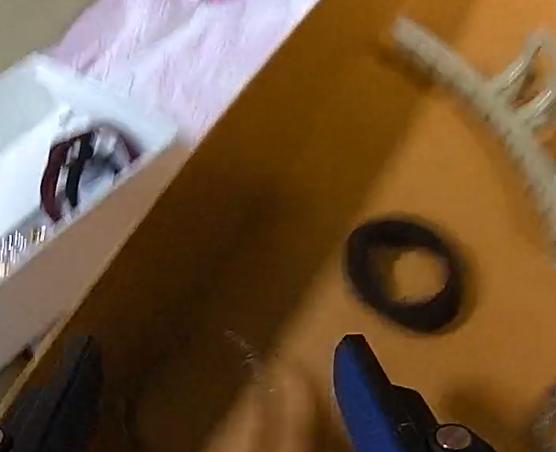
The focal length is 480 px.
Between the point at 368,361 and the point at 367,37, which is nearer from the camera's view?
the point at 368,361

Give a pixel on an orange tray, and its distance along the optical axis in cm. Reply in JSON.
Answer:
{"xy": [294, 123], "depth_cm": 21.1}

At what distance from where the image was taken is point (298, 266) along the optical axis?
0.194 metres

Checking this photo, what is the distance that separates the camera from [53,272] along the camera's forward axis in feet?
0.561

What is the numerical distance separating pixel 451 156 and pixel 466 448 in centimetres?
15.7

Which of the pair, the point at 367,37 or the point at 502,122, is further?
the point at 367,37

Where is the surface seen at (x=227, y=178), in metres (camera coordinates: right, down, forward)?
(-0.019, -0.018, 0.184)

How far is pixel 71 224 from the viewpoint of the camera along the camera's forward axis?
0.168 m

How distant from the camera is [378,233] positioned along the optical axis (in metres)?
0.190

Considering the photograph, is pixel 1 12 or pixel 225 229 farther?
pixel 1 12

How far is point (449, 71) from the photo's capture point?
8.21 inches

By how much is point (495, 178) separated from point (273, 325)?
0.116 m

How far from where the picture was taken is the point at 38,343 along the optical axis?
0.613 ft

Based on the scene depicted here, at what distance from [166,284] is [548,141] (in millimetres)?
185

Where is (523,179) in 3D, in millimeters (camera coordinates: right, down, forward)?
(112, -20, 197)

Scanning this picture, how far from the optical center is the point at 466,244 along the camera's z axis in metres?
0.187

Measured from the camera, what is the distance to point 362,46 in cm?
23.9

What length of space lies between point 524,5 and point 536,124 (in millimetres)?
131
